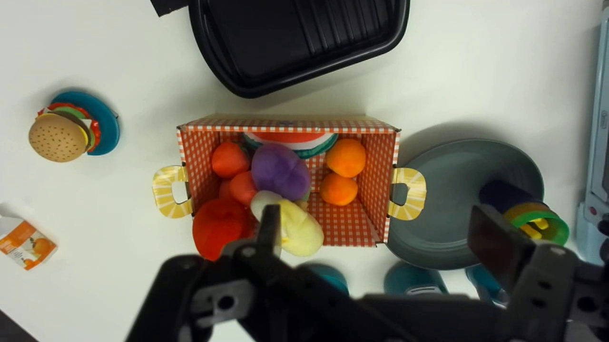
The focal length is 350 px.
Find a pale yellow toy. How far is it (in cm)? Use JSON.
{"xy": [301, 228], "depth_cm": 41.5}
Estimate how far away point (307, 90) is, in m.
0.482
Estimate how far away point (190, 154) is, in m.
0.435
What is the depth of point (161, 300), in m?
0.092
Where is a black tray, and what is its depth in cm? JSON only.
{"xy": [273, 43], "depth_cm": 44.4}
